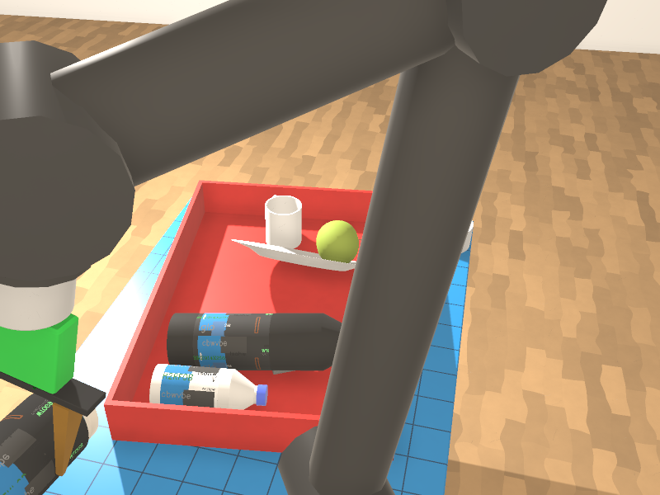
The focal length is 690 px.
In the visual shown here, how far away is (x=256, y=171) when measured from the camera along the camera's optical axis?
2819mm

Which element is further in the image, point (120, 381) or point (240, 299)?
point (240, 299)

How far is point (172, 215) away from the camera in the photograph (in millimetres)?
2537

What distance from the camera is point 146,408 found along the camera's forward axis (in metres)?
0.938

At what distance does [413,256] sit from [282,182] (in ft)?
7.399

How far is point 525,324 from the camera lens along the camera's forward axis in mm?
2120

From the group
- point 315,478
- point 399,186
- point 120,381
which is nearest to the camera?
point 399,186

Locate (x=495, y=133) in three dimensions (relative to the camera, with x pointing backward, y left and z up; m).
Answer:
(-0.485, -0.116, 0.080)

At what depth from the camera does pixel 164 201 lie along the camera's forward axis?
8.569 feet

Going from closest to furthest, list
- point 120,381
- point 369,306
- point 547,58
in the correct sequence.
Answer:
point 547,58
point 369,306
point 120,381

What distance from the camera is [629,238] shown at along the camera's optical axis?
2518mm

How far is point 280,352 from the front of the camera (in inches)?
40.40

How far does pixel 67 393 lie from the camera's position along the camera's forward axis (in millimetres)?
497

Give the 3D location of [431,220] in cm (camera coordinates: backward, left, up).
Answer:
(-50.8, -7.5, 2.0)

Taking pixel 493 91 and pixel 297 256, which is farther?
pixel 297 256

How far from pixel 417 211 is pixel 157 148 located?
197 millimetres

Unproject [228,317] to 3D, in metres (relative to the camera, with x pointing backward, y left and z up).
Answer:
(-1.056, 0.154, -0.107)

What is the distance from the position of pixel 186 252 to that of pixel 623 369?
133.7 cm

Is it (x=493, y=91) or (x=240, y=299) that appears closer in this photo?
(x=493, y=91)

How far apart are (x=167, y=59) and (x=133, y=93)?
0.027m

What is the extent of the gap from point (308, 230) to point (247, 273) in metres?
0.182

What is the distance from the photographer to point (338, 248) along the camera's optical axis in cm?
122.1

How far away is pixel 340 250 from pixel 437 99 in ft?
2.524
